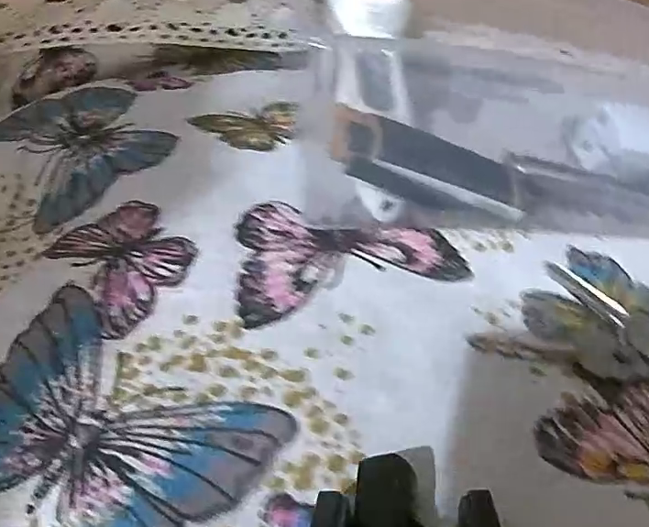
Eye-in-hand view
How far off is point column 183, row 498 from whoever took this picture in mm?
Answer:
~121 mm
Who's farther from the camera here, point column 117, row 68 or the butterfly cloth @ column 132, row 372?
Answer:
point column 117, row 68
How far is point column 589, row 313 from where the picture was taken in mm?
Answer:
~181 mm
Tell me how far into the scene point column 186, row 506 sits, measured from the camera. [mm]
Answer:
~120 mm
